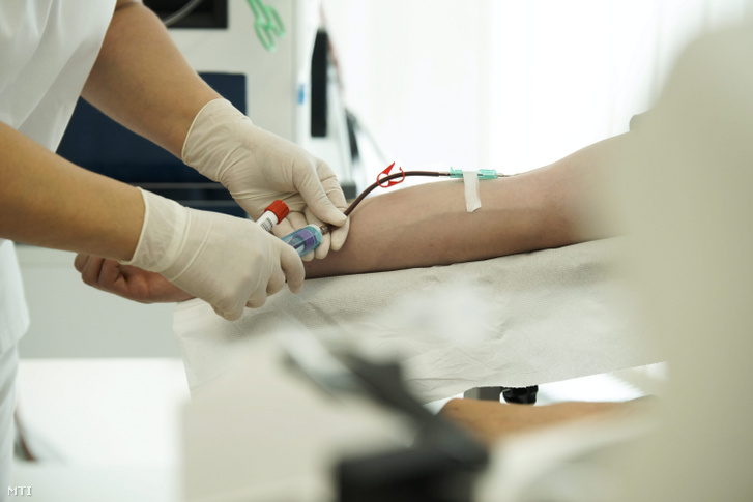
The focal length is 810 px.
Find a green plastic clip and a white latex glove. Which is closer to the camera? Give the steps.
Green plastic clip: pixel (480, 173), depth ≈ 77.7 cm
White latex glove: pixel (214, 257), depth ≈ 67.0 cm
Depths: 67.0 < 77.7
Closer to the camera: white latex glove
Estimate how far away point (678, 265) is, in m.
0.379
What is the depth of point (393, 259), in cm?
76.4
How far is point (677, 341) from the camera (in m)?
0.380
